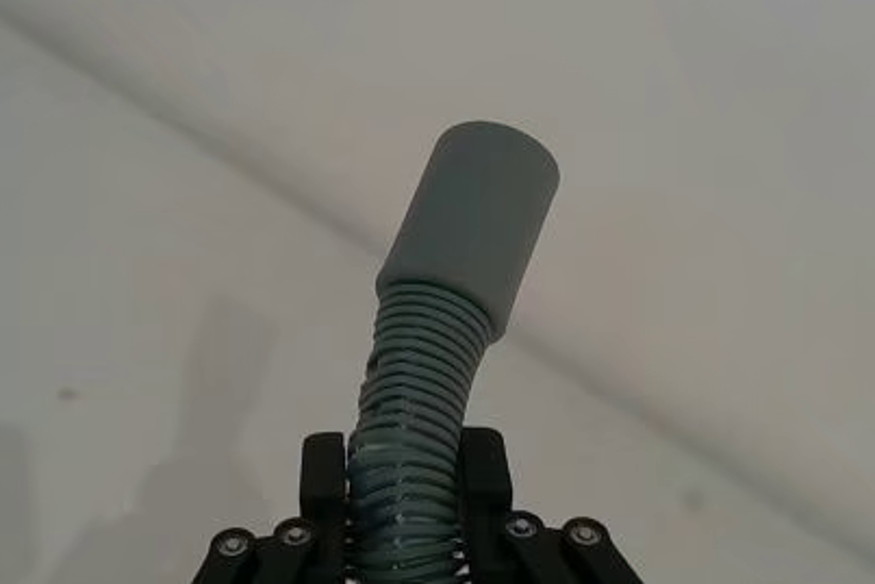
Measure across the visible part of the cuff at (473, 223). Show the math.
Physical size ≈ 2.7 cm
Edge pixels: (414, 198), (533, 250)
Size in the image = √((533 - 414)² + (250 - 198)²) = 130 px
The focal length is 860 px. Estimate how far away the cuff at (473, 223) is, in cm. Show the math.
Distance from the camera = focal length × physical size / size in the image = 860 × 2.7 / 130 = 17.9 cm
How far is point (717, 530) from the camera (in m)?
0.369
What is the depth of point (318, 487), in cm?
15.7
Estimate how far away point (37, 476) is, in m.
0.252
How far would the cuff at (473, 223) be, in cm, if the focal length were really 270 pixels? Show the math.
Distance from the camera = focal length × physical size / size in the image = 270 × 2.7 / 130 = 5.6 cm
